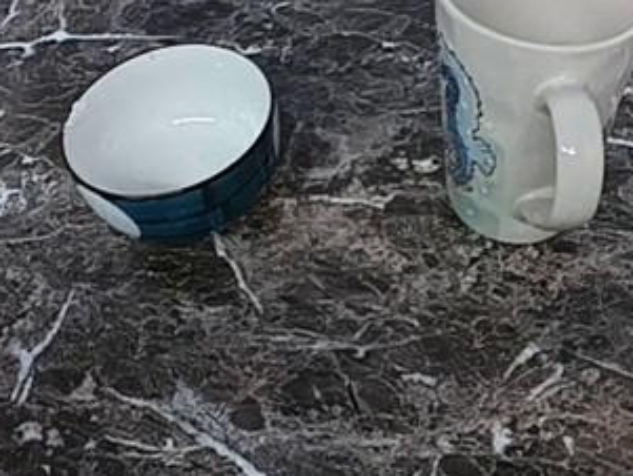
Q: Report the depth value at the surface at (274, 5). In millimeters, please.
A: Close to 513 millimeters.
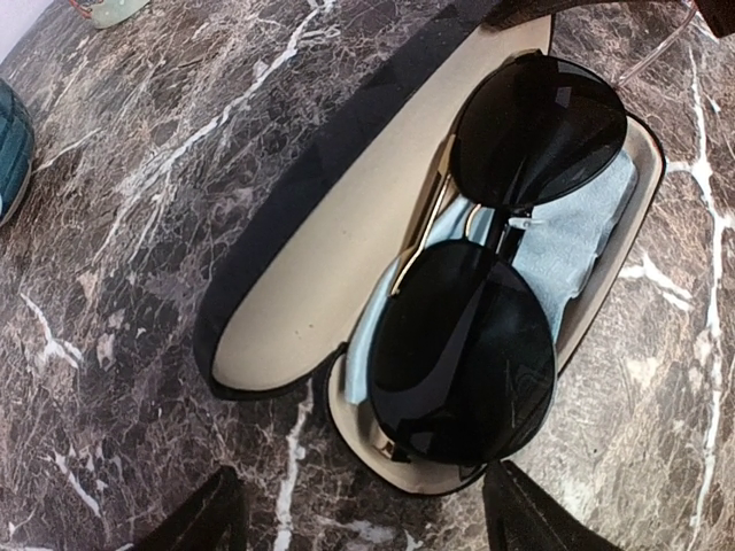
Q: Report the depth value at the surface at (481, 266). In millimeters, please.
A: Close to 109 millimeters.
